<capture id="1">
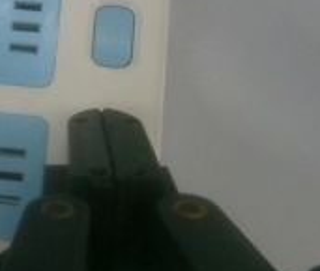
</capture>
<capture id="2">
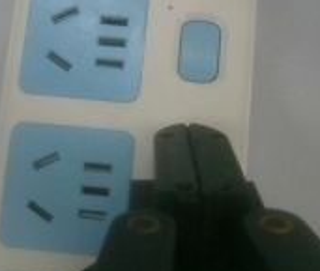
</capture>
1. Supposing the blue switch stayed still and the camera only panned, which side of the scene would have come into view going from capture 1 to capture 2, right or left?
left
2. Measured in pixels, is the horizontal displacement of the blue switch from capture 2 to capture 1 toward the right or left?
left
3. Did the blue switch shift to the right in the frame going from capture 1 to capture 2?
yes
